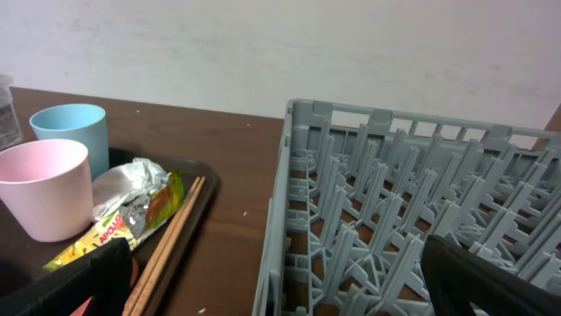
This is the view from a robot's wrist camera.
the pink cup depth estimate: 9.5 inches
the pink cup sideways distance from gripper: left: 7.7 inches
